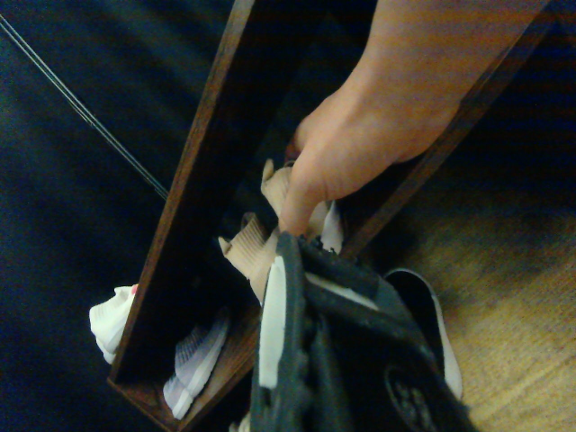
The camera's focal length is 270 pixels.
Question: Verify: point (142, 364) has smaller depth from the camera than point (445, 327).
[A] Yes [B] No
Answer: [B]

Question: How far is point (445, 327) from point (120, 337)?
[A] 3803 mm [B] 793 mm [C] 362 mm [D] 1736 mm
Answer: [C]

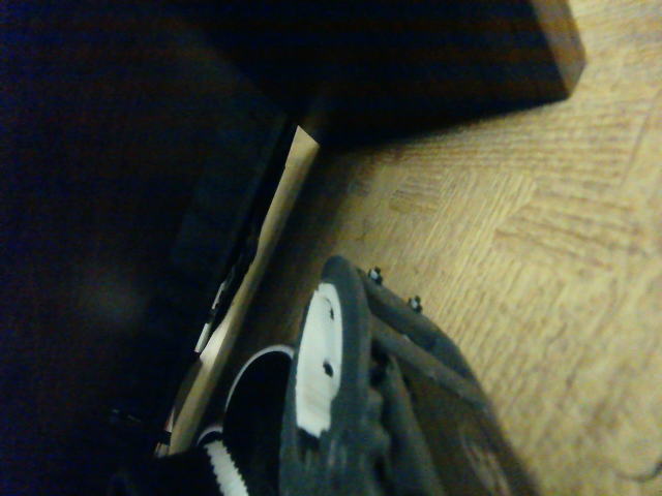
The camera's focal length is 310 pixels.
Question: Verify: point (475, 25) has smaller depth from the camera than point (433, 116).
[A] Yes [B] No
Answer: [A]

Question: How far is point (418, 90) from point (475, 25)?
[A] 37 mm [B] 19 mm
Answer: [A]

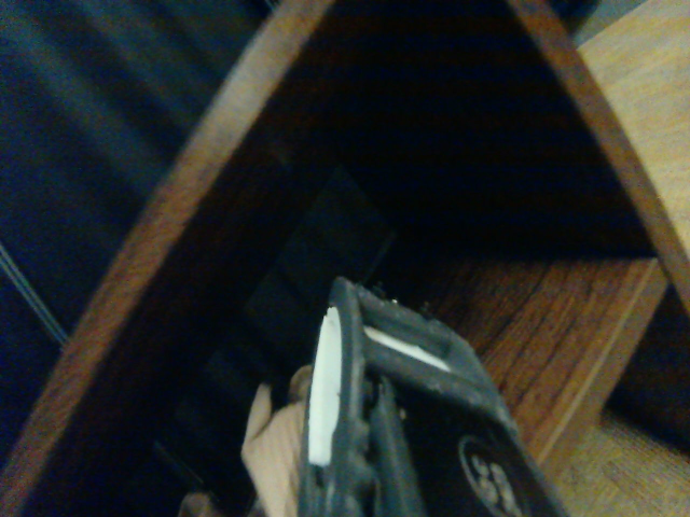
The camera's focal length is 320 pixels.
Question: Verify: point (520, 114) has smaller depth from the camera than point (505, 22).
[A] No [B] Yes
Answer: [A]

Question: How far is point (638, 404) from point (520, 114)?
[A] 57 mm [B] 105 mm [C] 194 mm [D] 31 mm
Answer: [C]

